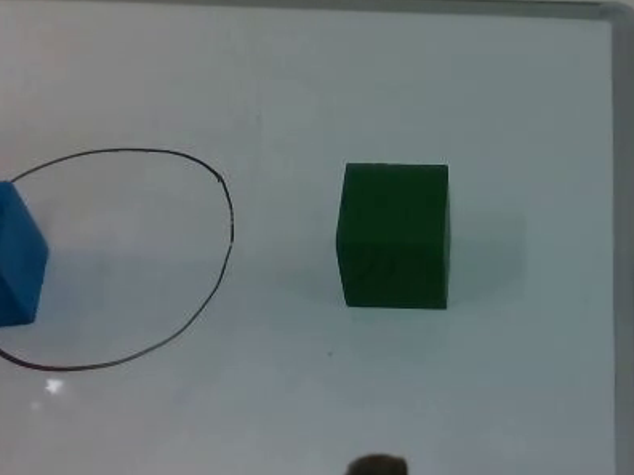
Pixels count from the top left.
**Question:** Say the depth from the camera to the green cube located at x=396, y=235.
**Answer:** Looks like 0.429m.

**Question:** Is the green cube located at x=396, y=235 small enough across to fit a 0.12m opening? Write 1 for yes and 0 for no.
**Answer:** 1

